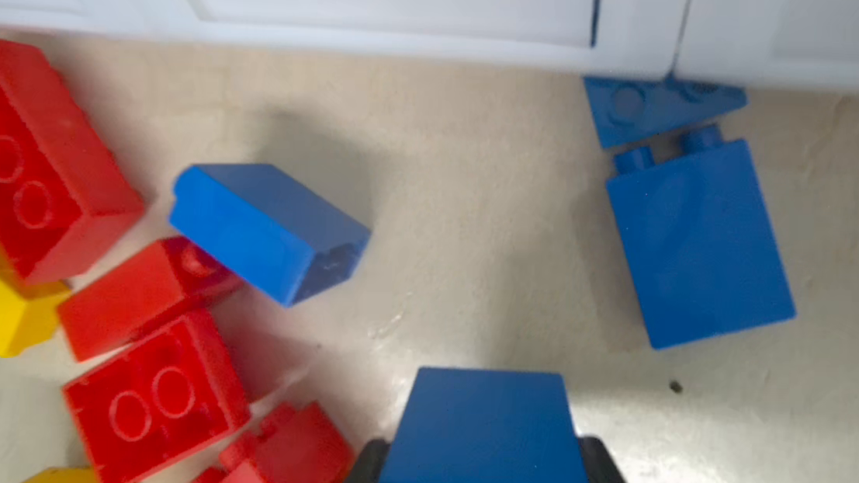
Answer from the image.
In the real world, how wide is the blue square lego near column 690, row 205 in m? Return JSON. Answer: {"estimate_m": 0.032}
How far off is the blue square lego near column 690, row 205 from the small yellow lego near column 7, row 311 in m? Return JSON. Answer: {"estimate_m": 0.204}
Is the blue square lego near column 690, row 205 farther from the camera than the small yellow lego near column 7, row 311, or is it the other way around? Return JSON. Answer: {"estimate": "small yellow lego"}
